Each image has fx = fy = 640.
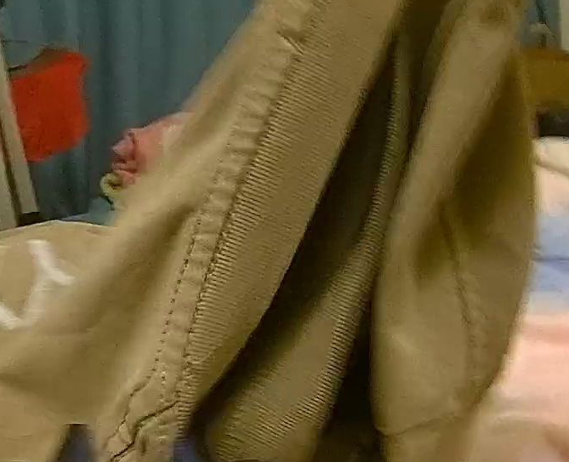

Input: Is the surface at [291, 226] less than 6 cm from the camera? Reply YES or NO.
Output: NO.
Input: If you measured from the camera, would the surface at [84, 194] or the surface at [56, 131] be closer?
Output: The surface at [56, 131].
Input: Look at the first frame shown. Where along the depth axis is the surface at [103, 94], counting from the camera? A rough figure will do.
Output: About 153 cm.
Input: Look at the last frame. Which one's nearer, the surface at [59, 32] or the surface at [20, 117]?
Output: The surface at [20, 117].
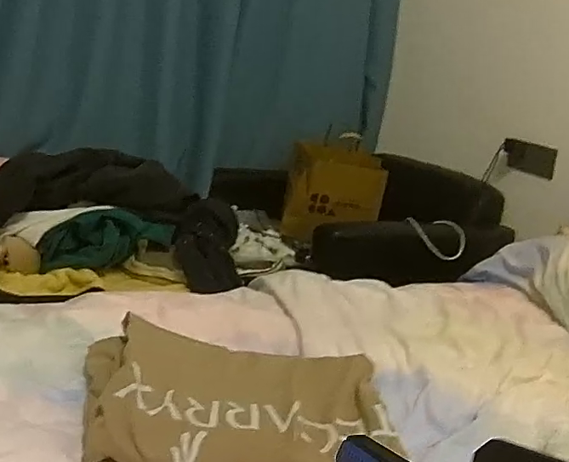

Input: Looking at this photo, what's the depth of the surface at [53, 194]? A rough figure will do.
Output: About 131 cm.
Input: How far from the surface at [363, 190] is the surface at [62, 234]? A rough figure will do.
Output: About 103 cm.
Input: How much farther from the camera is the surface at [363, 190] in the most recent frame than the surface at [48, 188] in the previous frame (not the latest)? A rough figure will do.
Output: 52 cm.
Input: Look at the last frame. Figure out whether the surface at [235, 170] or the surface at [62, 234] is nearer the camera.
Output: The surface at [62, 234].
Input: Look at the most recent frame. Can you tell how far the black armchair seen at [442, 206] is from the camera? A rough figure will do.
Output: About 193 cm.
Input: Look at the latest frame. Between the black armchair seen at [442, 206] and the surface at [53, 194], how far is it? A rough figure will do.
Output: About 117 cm.
